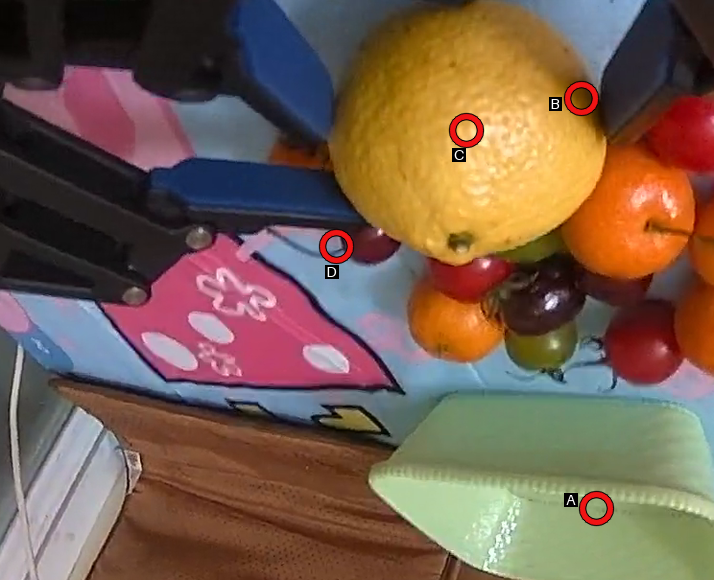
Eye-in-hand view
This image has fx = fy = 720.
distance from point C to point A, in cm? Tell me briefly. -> approx 33.5 cm
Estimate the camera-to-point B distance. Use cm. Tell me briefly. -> Roughly 13.7 cm from the viewpoint.
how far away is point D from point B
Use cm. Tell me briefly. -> That's roughly 15.9 cm.
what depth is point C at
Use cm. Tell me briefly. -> Approximately 13.2 cm.
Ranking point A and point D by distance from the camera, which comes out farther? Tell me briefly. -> Point A sits farther back.
